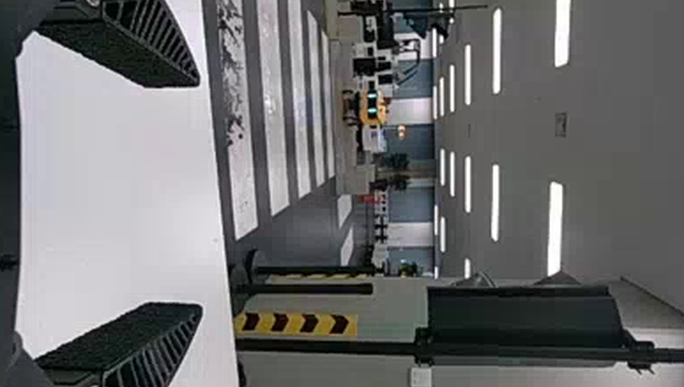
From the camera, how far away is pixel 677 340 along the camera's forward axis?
204.3 centimetres

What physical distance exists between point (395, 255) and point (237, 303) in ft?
28.812

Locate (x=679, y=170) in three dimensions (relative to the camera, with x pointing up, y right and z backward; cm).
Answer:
(13.5, 197.9, -223.2)

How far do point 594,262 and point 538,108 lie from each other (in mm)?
1960

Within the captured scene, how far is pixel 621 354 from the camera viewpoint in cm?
137.0

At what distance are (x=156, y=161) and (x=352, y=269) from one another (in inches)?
92.47

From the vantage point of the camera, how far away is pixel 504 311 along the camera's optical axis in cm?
152.0

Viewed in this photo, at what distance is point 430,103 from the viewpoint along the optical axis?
414.15 inches

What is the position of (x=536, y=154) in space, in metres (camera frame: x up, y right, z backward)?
(0.452, 2.255, -4.438)

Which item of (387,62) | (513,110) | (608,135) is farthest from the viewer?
(387,62)

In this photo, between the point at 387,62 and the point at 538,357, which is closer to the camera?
the point at 538,357

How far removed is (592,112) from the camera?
10.405 ft

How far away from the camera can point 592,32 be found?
3.146m

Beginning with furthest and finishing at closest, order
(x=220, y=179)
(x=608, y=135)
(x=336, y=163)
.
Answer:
(x=336, y=163)
(x=608, y=135)
(x=220, y=179)

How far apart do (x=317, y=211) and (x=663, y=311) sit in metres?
3.626

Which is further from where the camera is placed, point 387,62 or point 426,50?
point 426,50

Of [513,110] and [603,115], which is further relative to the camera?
[513,110]

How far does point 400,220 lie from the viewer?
1076.4 cm

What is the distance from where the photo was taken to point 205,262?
0.603m

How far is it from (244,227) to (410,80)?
9.042 meters

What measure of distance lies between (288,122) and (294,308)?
1.954m

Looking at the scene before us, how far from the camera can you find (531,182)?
182.16 inches

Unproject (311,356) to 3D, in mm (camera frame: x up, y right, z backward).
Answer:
(-1015, -188, -2388)
